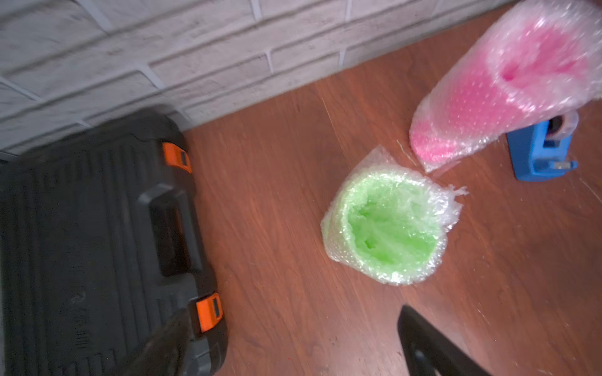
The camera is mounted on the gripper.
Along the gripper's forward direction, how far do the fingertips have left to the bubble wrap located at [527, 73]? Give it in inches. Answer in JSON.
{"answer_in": 7.4}
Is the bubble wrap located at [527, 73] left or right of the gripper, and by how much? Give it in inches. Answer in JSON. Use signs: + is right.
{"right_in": 9.6}
